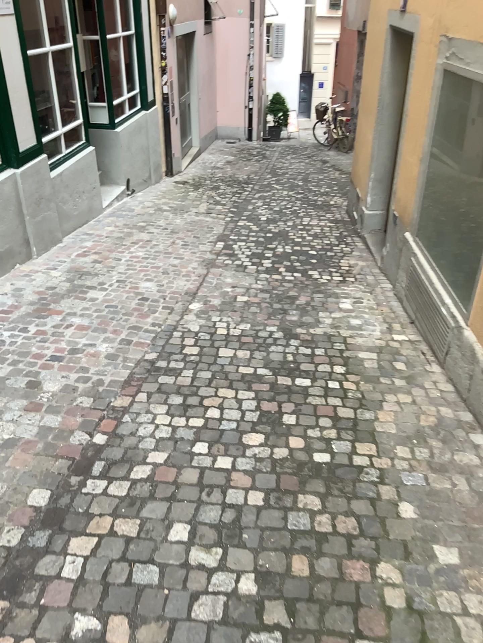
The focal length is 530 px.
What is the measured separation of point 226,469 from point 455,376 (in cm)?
153

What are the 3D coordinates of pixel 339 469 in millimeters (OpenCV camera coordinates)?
(443, 695, 2391)

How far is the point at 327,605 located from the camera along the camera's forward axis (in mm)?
1766

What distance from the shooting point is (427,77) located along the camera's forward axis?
3.75m

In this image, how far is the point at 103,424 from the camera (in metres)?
2.66

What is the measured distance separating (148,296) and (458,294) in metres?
2.20

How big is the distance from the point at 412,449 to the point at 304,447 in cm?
51

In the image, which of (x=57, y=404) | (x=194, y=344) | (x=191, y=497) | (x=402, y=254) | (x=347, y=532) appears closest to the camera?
(x=347, y=532)

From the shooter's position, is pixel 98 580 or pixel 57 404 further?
pixel 57 404

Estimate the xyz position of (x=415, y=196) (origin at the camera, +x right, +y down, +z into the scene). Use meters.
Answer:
(1.33, -0.91, 4.08)

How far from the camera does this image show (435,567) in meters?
1.92

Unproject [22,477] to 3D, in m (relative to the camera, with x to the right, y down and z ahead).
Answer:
(-0.93, 0.70, 2.29)

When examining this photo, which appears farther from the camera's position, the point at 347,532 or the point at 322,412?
the point at 322,412

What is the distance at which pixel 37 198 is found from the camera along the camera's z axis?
15.2 ft

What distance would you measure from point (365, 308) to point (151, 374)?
1.79 meters

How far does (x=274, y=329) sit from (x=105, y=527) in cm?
196

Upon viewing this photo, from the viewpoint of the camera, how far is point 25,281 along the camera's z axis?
14.1ft

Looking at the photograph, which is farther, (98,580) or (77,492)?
(77,492)

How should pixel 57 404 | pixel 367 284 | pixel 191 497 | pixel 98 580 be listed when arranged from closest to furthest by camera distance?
pixel 98 580, pixel 191 497, pixel 57 404, pixel 367 284

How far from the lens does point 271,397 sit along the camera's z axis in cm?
294

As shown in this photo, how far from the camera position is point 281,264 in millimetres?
4859

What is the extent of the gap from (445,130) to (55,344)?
277 cm

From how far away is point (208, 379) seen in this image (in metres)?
3.09
